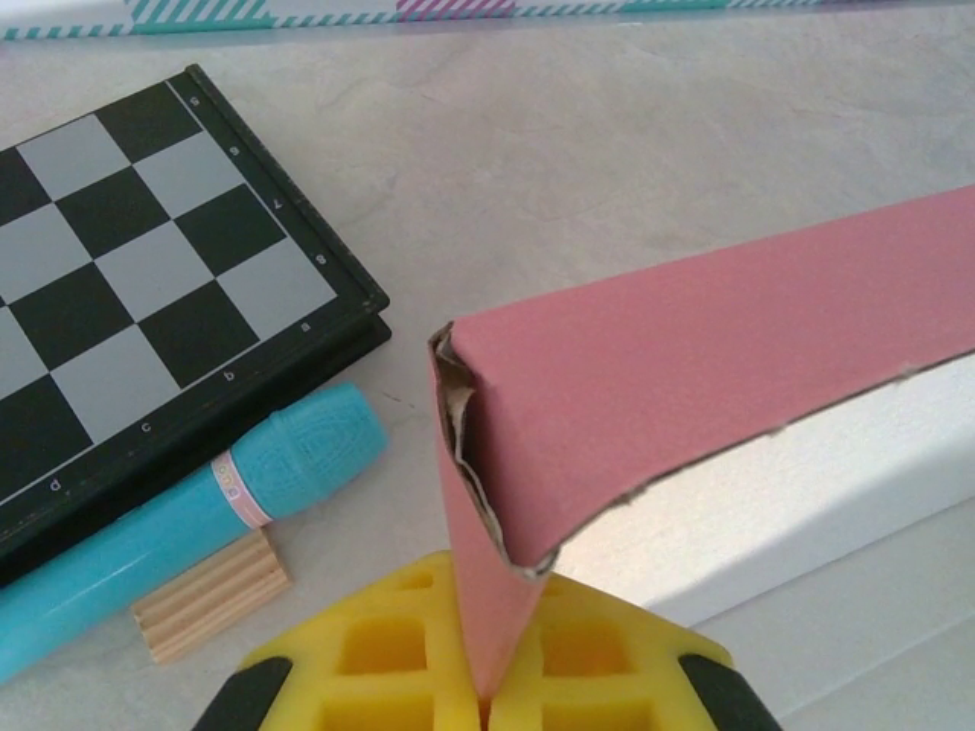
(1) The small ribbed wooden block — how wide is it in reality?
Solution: 2.9 centimetres
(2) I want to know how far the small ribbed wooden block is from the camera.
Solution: 25.9 centimetres
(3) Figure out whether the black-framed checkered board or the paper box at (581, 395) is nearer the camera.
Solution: The paper box
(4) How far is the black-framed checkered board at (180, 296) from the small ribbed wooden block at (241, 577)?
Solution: 13.0 centimetres
